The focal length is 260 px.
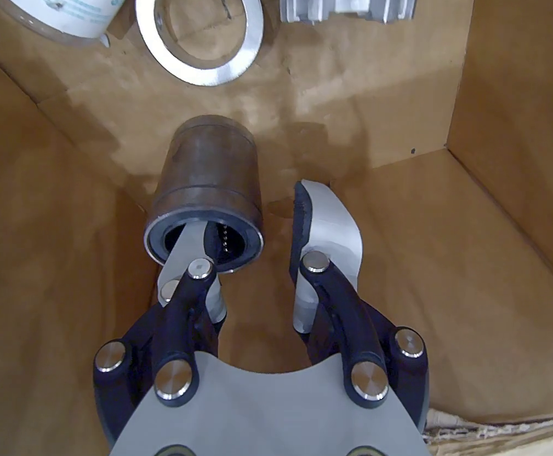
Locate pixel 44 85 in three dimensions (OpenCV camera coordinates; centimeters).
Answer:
(-11.2, -6.7, 11.7)

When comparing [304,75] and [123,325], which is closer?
[304,75]

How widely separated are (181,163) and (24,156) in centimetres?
6.9

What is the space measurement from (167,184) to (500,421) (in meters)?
0.17

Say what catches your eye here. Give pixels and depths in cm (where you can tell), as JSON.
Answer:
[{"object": "dark cylinder", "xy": [209, 170], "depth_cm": 11.9}, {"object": "flat ring", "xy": [199, 71]}]

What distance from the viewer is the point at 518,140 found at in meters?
0.11

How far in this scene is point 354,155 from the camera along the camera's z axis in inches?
6.74

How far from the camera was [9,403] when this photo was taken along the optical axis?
93 mm

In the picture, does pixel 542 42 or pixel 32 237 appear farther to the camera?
pixel 32 237

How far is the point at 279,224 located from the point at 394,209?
0.08 metres

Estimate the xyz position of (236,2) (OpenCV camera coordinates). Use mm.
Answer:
(-18, -93, 97)

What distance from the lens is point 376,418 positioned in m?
0.06

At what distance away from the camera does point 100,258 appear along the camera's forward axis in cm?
14.8

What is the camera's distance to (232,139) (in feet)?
0.44

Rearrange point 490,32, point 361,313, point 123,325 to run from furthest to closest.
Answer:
1. point 123,325
2. point 490,32
3. point 361,313

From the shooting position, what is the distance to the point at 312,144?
16.2 cm

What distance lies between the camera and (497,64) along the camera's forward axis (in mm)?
104

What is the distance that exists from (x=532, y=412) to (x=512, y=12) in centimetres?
15.8
